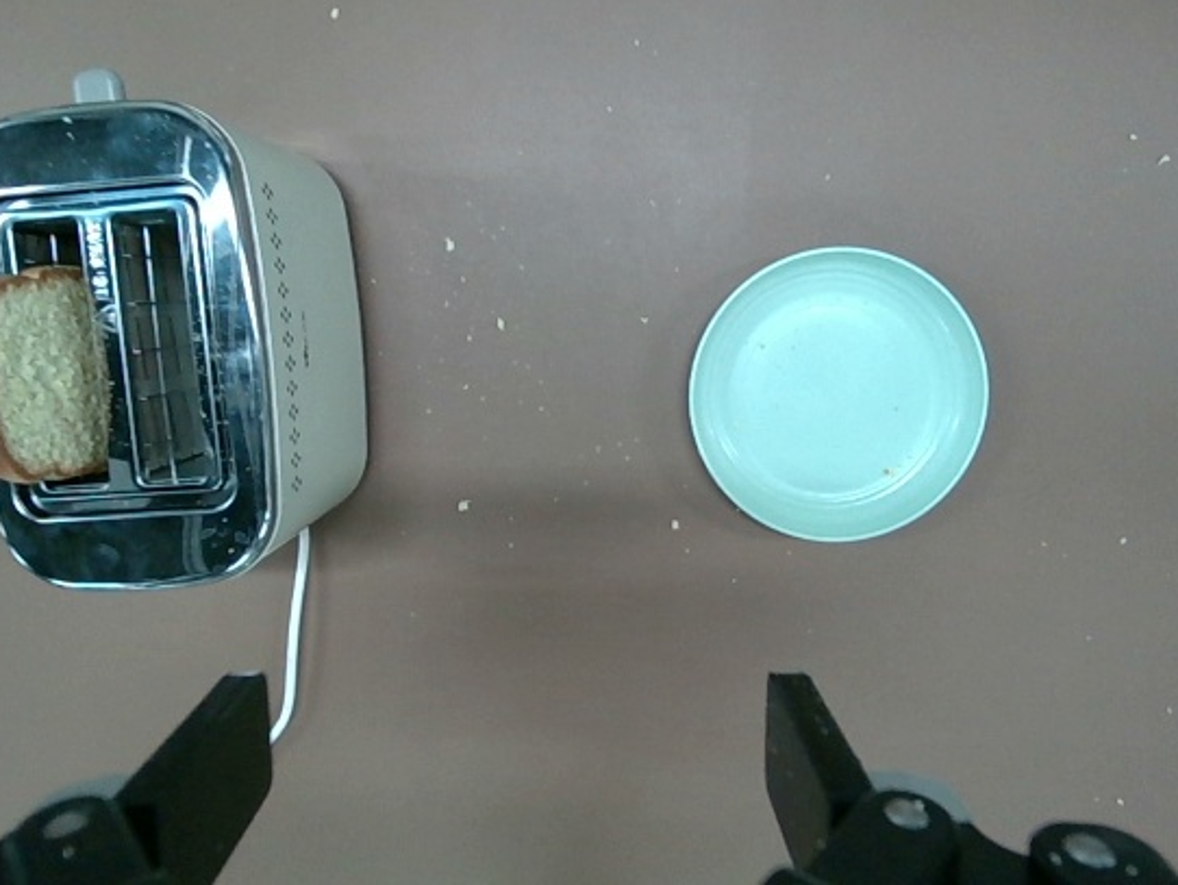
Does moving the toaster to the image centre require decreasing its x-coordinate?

No

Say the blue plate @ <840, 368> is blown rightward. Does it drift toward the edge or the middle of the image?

The edge

